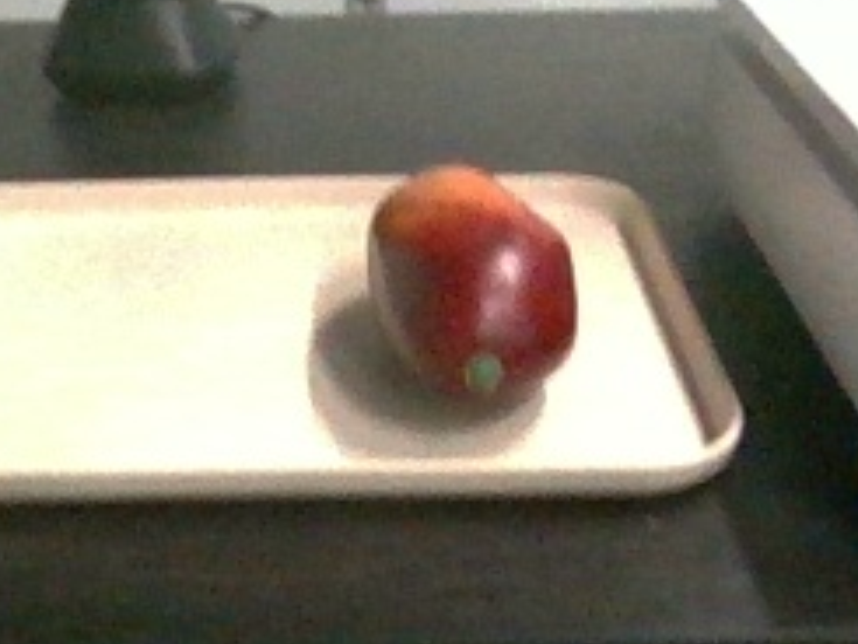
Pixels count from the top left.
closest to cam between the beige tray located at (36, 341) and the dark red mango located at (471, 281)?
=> The dark red mango
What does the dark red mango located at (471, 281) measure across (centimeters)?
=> 6.2 cm
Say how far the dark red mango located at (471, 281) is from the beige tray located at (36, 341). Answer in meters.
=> 0.162 m
